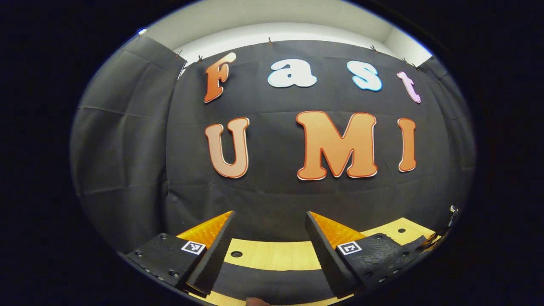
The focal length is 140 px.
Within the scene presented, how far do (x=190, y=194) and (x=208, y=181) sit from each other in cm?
15.6

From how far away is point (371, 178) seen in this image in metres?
0.494

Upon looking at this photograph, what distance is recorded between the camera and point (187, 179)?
2.025ft

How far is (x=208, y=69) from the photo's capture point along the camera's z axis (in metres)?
0.603

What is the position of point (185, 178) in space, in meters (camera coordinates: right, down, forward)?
(-0.461, 0.133, 0.617)

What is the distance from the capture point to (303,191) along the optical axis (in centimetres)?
52.6

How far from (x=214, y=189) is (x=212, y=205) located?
0.102 meters

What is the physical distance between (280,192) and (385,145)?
0.528m

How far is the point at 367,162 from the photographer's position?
47.6 centimetres

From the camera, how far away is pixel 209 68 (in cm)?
60.1

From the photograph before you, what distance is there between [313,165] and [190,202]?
0.677 metres

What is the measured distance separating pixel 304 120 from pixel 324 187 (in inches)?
12.54

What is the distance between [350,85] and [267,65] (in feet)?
1.330

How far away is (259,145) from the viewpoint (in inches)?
21.76

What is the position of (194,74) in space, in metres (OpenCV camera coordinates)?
(-0.493, -0.590, 0.608)

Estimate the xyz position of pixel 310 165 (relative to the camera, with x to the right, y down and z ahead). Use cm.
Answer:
(14.8, 3.9, 51.3)

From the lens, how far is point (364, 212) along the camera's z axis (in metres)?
0.505

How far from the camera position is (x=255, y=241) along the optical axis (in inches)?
23.60
